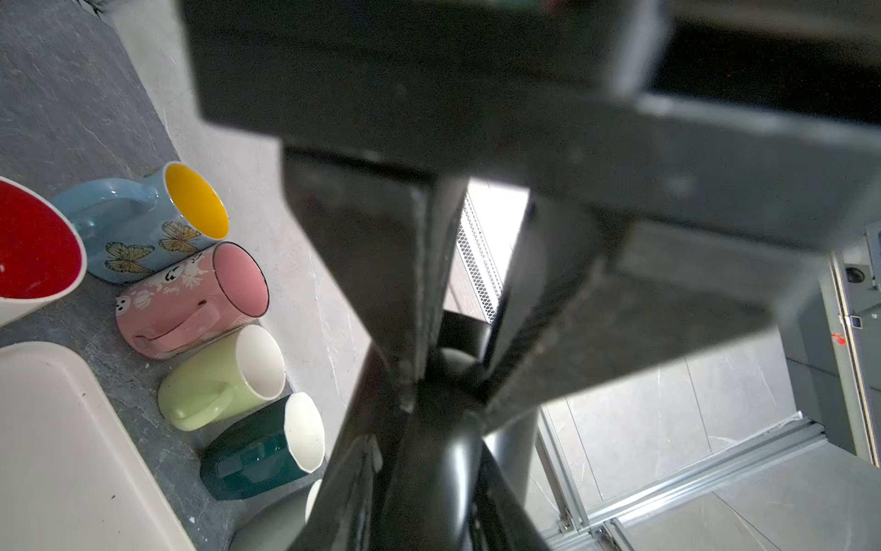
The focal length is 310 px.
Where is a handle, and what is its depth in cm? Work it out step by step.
Pixel: (90, 205)
Opposite edges: (95, 180), (116, 224)
Apparent size = sqrt((116 - 95)^2 + (224 - 180)^2) = 49 px
True size ≈ 4.0 cm
Depth = focal length * true size / apparent size = 310 * 4.0 / 49 = 25.3 cm
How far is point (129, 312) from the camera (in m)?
0.304
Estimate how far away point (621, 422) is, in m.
0.656
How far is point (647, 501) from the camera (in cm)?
66.9
